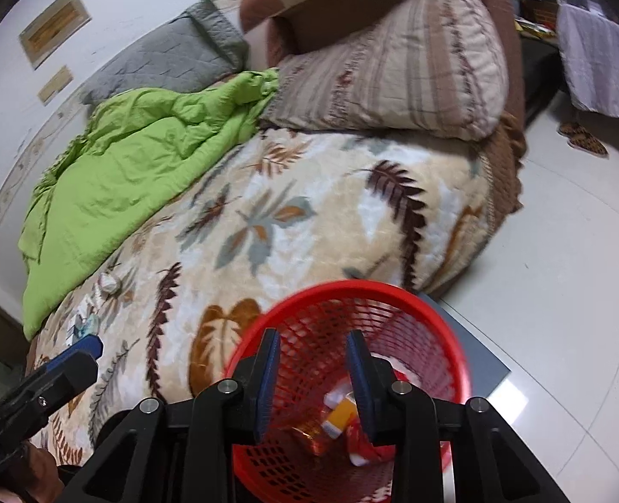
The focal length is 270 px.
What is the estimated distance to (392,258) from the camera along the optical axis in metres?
0.294

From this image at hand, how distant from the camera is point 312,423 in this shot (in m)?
0.255

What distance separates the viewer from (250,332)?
0.796ft

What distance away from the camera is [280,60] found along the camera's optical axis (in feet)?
2.479

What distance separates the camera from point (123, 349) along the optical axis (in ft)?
1.030

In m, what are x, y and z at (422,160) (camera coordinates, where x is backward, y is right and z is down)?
(-0.327, 0.156, -0.128)

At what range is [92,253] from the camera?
592 millimetres

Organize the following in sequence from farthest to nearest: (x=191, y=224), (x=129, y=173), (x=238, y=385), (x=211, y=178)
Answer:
(x=129, y=173) → (x=211, y=178) → (x=191, y=224) → (x=238, y=385)

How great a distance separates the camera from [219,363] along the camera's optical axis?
260 mm

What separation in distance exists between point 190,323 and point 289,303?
0.466ft

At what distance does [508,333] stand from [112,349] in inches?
32.76

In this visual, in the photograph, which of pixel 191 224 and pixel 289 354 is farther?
pixel 191 224

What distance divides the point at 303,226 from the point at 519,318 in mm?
591

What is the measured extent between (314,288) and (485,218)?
333 mm

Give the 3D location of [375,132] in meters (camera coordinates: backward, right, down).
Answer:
(-0.416, 0.114, -0.209)

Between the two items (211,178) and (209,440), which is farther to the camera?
(211,178)

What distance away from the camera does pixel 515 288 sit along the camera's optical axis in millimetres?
545

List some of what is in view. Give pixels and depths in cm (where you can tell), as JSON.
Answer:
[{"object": "white tile floor", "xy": [574, 272]}, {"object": "grey stand", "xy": [479, 354], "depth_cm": 29.8}, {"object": "leaf-patterned blanket", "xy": [273, 229], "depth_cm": 34.9}, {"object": "grey pillow", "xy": [174, 53]}, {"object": "wrappers", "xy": [337, 418], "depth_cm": 24.2}]
